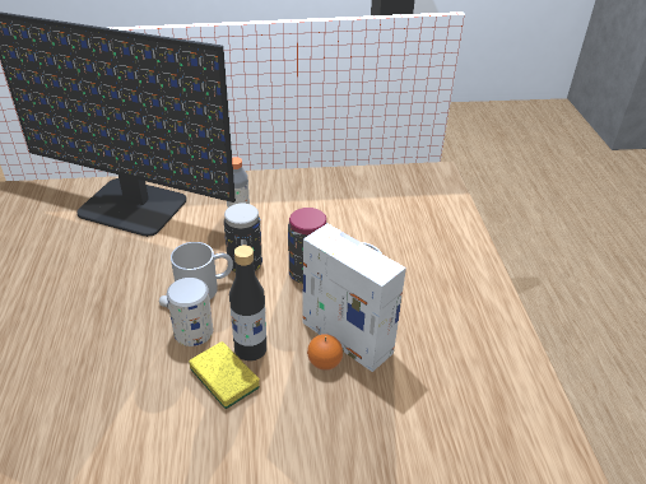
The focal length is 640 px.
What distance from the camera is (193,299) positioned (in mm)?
1084

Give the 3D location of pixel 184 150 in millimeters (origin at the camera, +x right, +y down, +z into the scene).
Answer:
(-289, -189, 1302)

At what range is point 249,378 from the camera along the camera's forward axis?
106.4cm

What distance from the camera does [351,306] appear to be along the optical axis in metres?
1.067

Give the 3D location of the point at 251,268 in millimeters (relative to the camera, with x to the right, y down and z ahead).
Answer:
(-115, 42, 1013)

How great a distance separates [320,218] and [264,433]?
41.8cm

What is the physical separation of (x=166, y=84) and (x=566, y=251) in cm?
200.2

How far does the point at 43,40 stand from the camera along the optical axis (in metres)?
1.256

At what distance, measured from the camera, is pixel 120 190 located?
1.508m

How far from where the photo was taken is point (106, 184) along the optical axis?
152.8 centimetres

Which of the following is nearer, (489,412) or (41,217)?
(489,412)

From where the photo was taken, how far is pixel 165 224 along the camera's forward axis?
1.418m

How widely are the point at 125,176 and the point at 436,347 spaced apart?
2.538 ft

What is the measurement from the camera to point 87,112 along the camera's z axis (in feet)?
4.378

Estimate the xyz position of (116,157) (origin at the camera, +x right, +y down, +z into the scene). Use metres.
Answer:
(-0.460, -0.189, 1.384)

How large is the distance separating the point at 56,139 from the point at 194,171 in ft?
1.195

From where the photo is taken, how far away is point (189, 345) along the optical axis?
44.90 inches

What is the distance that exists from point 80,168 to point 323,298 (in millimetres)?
943

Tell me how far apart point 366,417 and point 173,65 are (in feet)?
2.379
